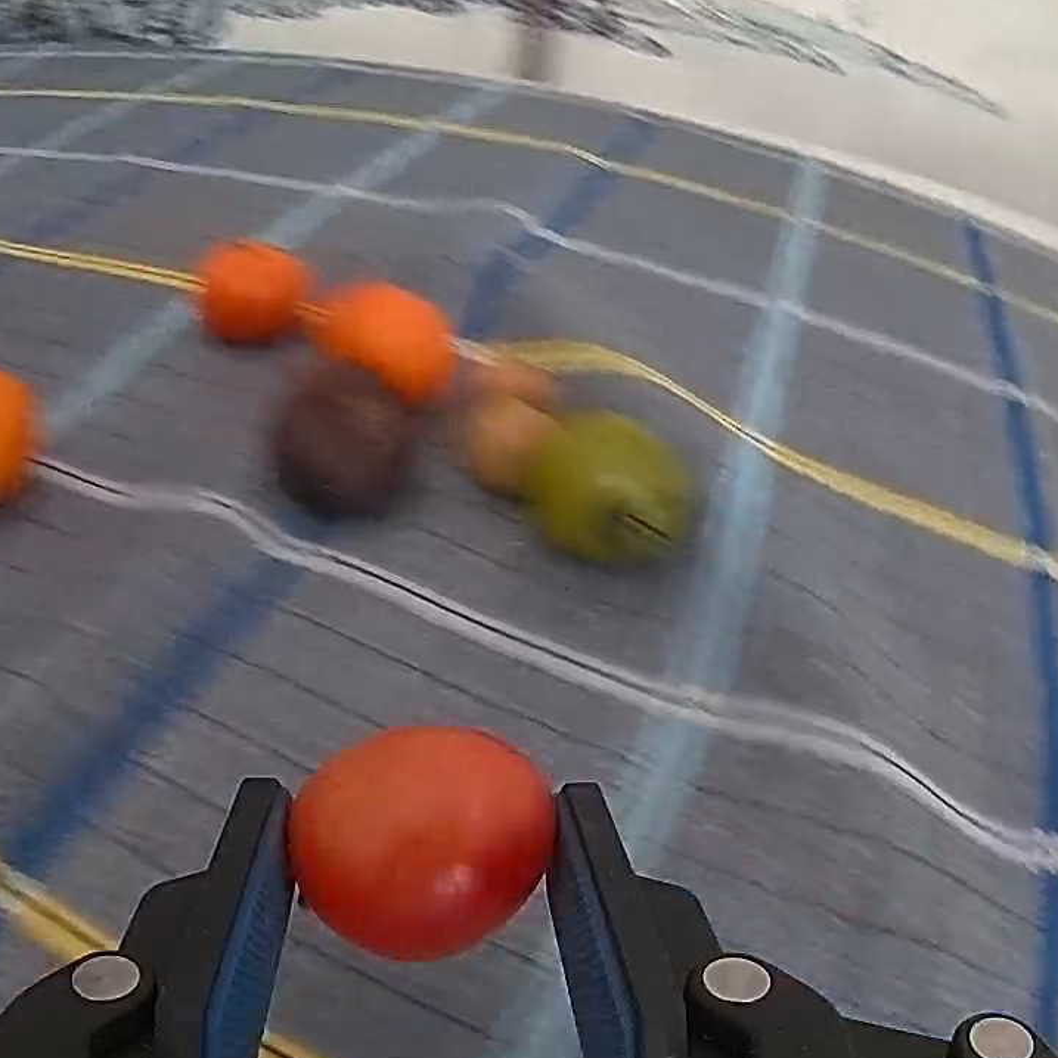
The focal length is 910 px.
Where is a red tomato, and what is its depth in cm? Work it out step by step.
Position in the image: (424, 837)
Opposite edges: (288, 844), (552, 844)
Size in the image = 552 - 288 = 264 px
Physical size ≈ 3.3 cm
Depth = focal length * physical size / size in the image = 910 * 3.3 / 264 = 11.4 cm
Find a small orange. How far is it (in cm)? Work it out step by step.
Position in the image: (251, 285)
Opposite edges: (198, 293), (310, 293)
Size in the image = 310 - 198 = 112 px
Physical size ≈ 3.8 cm
Depth = focal length * physical size / size in the image = 910 * 3.8 / 112 = 30.9 cm
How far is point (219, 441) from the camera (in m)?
0.264
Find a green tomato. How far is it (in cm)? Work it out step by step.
Position in the image: (604, 484)
Opposite edges: (530, 489), (692, 489)
Size in the image = 692 - 530 = 162 px
Physical size ≈ 4.1 cm
Depth = focal length * physical size / size in the image = 910 * 4.1 / 162 = 23.0 cm
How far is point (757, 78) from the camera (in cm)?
60.5
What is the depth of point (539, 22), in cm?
64.5
